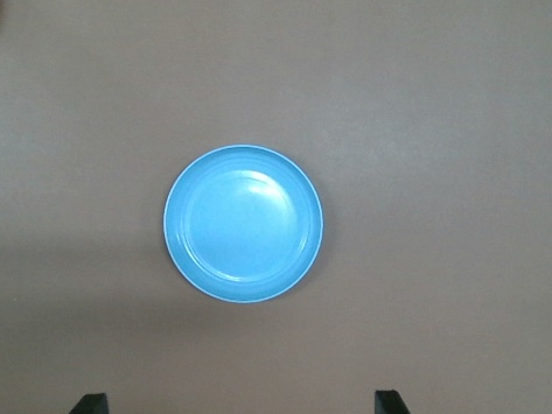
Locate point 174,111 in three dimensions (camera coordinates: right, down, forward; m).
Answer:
(-0.129, -0.121, 0.579)

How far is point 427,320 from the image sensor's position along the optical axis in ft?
1.935

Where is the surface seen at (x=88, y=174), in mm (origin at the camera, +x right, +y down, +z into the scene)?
(-242, -42, 582)

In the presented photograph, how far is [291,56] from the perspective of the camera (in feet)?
1.890

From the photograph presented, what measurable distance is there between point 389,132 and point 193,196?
261 millimetres

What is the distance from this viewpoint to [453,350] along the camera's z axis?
59.2 centimetres

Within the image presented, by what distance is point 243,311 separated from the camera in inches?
23.22

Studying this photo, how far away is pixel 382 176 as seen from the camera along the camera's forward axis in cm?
58.2

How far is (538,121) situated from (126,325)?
0.596 m

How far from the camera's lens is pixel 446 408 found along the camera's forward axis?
596 mm

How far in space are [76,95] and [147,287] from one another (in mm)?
262

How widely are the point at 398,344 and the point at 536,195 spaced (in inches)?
10.36

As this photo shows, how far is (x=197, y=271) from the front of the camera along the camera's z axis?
1.883ft

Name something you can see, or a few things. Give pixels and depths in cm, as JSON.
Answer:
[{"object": "blue plate", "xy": [243, 223], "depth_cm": 57.9}]

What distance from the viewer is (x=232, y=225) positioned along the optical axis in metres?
0.579
